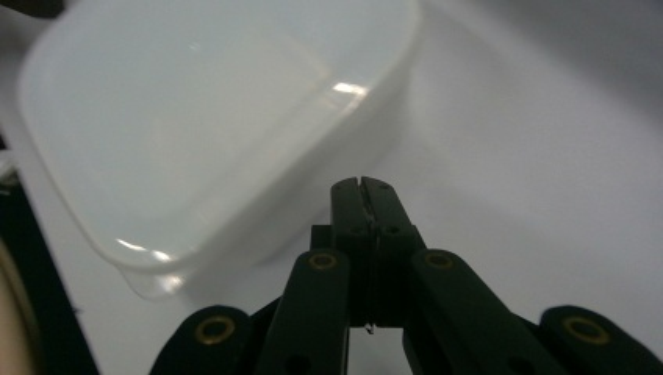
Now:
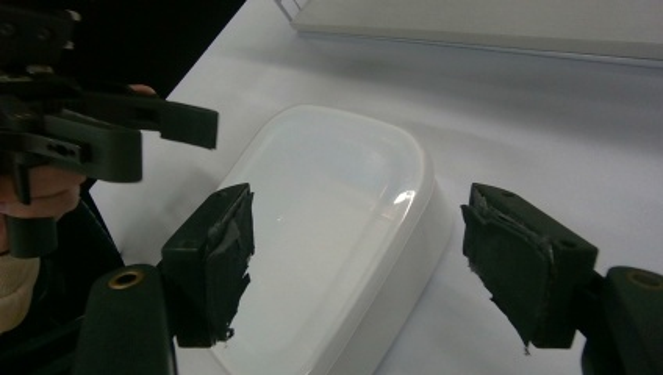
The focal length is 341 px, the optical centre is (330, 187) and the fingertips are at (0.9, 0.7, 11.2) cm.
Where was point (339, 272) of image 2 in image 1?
[255, 143]
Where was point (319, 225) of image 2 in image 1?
[244, 76]
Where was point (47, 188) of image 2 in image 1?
out of view
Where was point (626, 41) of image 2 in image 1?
out of view
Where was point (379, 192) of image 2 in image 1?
[333, 61]
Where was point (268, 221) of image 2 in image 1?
[175, 45]
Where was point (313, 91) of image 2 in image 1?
out of view
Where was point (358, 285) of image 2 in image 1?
[277, 167]
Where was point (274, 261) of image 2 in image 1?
[172, 100]
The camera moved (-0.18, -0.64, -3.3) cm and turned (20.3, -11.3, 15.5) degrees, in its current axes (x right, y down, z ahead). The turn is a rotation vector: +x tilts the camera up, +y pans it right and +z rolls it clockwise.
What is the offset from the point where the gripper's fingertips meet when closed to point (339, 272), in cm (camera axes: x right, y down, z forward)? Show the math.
Same point in image 1: (255, 143)
Lens distortion: small
Without the rotation = (255, 143) rotated by (-20.3, 11.3, -15.5) degrees = (330, 277)
Shift in x = 330 - 339 = -9 px, too small to triangulate
Estimated depth ≈ 13.1 cm
Right of the camera = (x - centre x) × depth / focal length = (339 - 330) × 13.1 / 341 = 0.3 cm
Down from the camera = (y - centre y) × depth / focal length = (272 - 187) × 13.1 / 341 = 3.3 cm
From the fingertips = (right, down, depth) - fingertips = (0.3, 3.3, 13.1) - (0.9, 0.7, 11.2) = (-0.6, 2.6, 1.9) cm
Would closing now pinch that exact spot? no
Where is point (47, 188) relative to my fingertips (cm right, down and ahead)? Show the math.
Same point in image 1: out of view, so can't triangulate
Estimated depth ≈ 19.1 cm
Right of the camera ≈ -16.0 cm
Down from the camera ≈ 0.1 cm
From the fingertips = (right, down, depth) - fingertips = (-16.0, 0.1, 19.1) - (0.9, 0.7, 11.2) = (-16.9, -0.6, 7.9) cm
Would closing now pinch that exact spot? no
